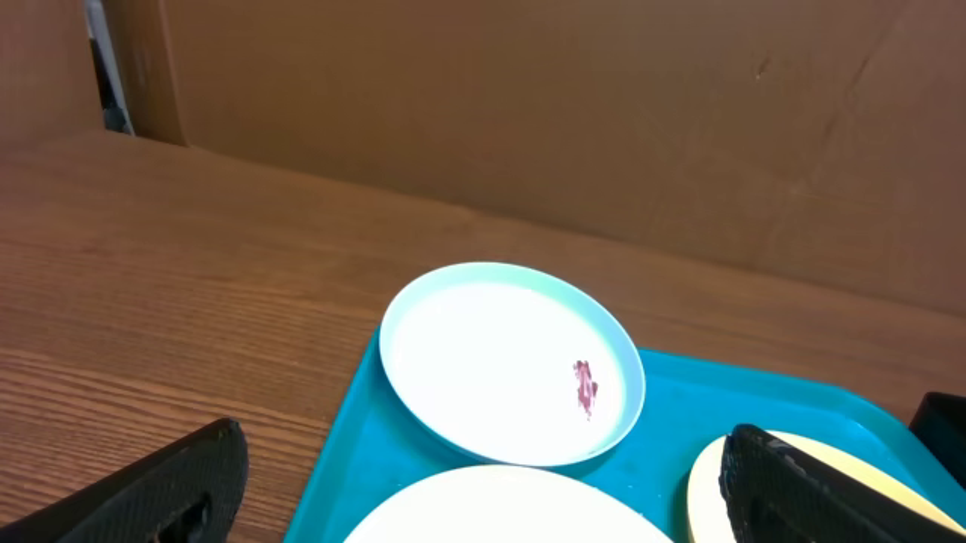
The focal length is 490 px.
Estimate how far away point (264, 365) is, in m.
0.323
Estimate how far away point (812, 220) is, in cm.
58.1
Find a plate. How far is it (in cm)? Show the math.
Location: (515, 371)
Opposite edges: (378, 342), (643, 386)
Apparent size = sqrt((643 - 378)**2 + (386 - 342)**2) = 269 px
Actual size ~ 18.2 cm
Depth = focal length * actual size / apparent size = 490 * 18.2 / 269 = 33.2 cm
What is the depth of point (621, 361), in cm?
36.1
